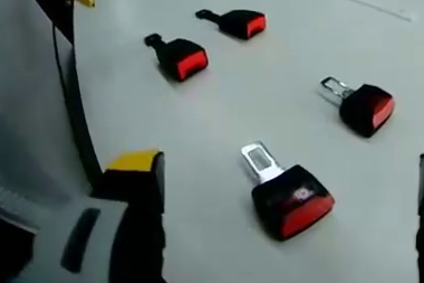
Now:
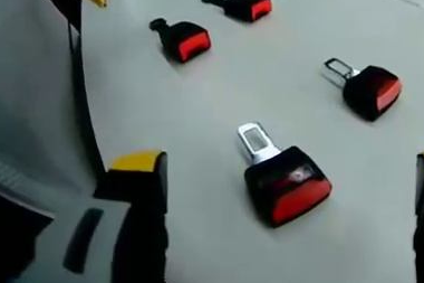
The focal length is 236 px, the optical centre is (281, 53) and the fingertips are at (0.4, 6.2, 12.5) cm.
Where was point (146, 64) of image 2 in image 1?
[143, 81]
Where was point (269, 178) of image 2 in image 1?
[276, 196]
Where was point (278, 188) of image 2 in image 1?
[286, 206]
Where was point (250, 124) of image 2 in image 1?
[253, 145]
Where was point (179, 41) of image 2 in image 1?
[177, 60]
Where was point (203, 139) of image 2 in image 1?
[206, 158]
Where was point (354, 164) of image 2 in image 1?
[352, 180]
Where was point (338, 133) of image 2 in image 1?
[336, 150]
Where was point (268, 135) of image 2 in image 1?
[271, 155]
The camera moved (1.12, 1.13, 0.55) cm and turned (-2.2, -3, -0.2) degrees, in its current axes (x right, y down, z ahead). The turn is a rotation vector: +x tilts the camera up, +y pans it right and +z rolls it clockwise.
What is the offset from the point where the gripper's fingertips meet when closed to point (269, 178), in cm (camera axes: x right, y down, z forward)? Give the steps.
Same point in image 1: (276, 196)
Lens distortion: large, but it mostly cancels out here
With the camera's turn undone = (276, 196) rotated by (2.2, 3, 0.2) degrees = (288, 184)
Disparity in x = 288 - 269 = 19 px
Pixels from centre = 288 - 281 = 7 px
Depth = (focal length · move right - pixels from centre · move ahead) / disparity = (236 · 1.12 - 7 · 0.55) / 19 = (264.32 - 3.85) / 19 = 260.47 / 19 = 13.7 cm
Right of the camera ≈ -0.8 cm
Down from the camera ≈ 8.1 cm
From the fingertips = (right, down, depth) - fingertips = (-0.8, 8.1, 13.7) - (0.4, 6.2, 12.5) = (-1.2, 1.9, 1.2) cm
Between the fingers? no
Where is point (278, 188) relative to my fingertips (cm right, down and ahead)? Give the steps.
Same point in image 1: (286, 206)
Lens distortion: large, but it mostly cancels out here
With the camera's turn undone = (286, 206) rotated by (2.2, 3, 0.2) degrees = (298, 194)
Disparity in x = 298 - 278 = 20 px
Pixels from centre = 298 - 281 = 17 px
Depth = (focal length · move right - pixels from centre · move ahead) / disparity = (236 · 1.12 - 17 · 0.55) / 20 = (264.32 - 9.35) / 20 = 254.97 / 20 = 12.7 cm
Right of the camera ≈ -0.2 cm
Down from the camera ≈ 8.2 cm
From the fingertips = (right, down, depth) - fingertips = (-0.2, 8.2, 12.7) - (0.4, 6.2, 12.5) = (-0.6, 2.0, 0.2) cm
Between the fingers? no
